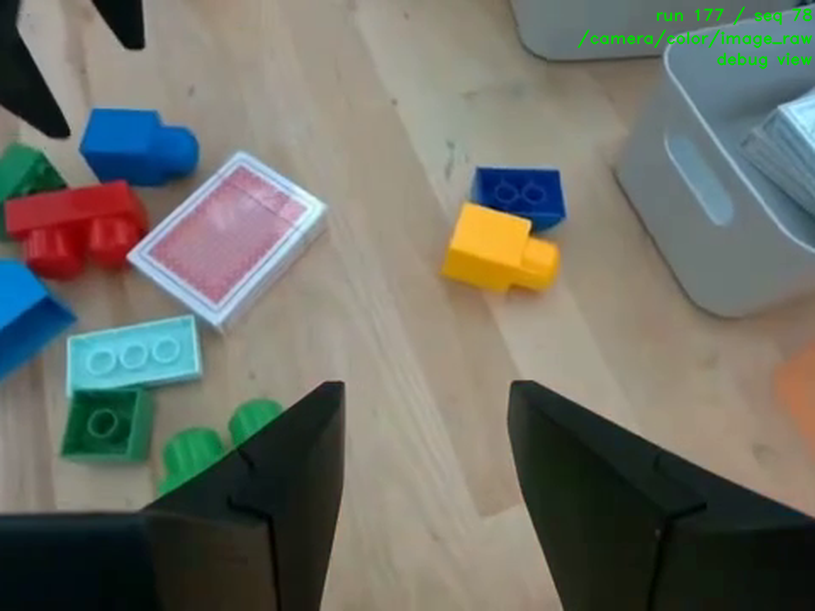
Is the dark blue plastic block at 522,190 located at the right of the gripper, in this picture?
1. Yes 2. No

1

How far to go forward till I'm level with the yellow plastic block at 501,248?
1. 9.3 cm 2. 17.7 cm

2

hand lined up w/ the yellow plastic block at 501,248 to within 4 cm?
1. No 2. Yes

1

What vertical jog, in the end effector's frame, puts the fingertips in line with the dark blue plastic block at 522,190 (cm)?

0.9 cm up

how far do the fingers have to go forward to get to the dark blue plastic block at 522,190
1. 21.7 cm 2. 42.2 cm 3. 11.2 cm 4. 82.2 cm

1

